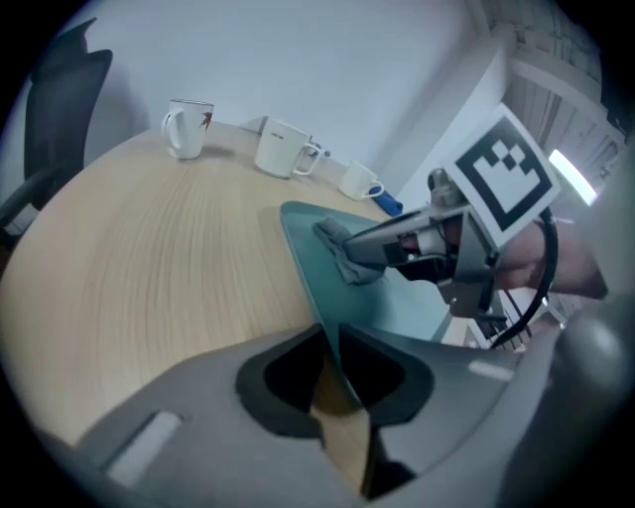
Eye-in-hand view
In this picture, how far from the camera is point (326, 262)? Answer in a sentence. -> From the lens, point (326, 262) is about 0.163 m away.
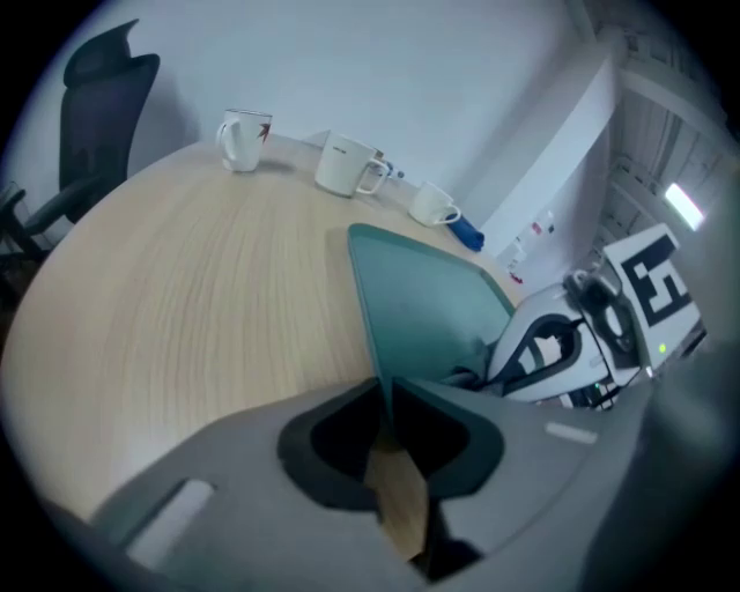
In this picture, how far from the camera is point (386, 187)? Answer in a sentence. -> From the lens, point (386, 187) is about 0.525 m away.
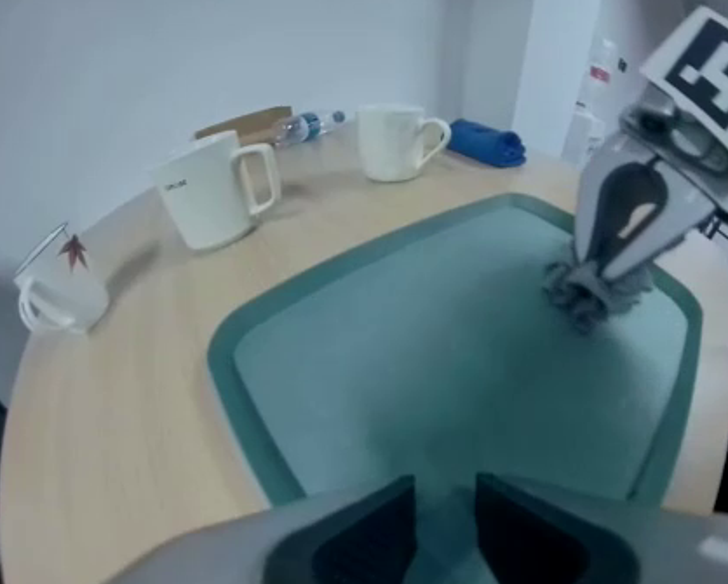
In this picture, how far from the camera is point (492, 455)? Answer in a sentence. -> From the lens, point (492, 455) is about 0.089 m away.
